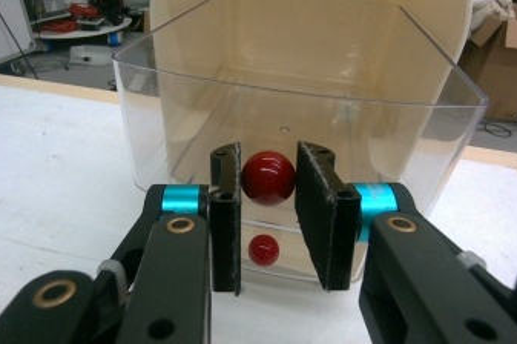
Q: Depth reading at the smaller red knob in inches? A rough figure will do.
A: 7
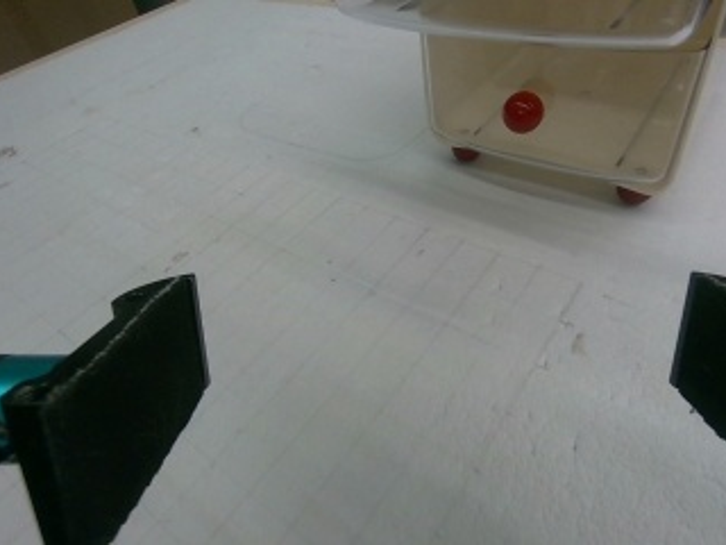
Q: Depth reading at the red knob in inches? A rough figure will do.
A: 8
